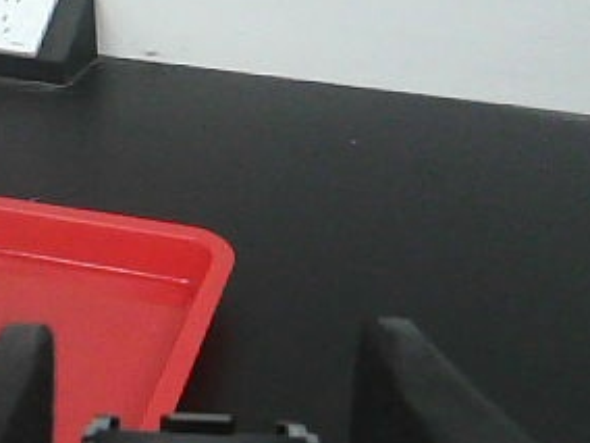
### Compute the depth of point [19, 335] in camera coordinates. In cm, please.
12

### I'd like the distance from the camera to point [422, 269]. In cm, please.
72

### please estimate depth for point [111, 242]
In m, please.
0.68

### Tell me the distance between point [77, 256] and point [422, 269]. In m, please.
0.24

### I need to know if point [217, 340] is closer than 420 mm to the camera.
No.

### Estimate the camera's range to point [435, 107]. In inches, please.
38

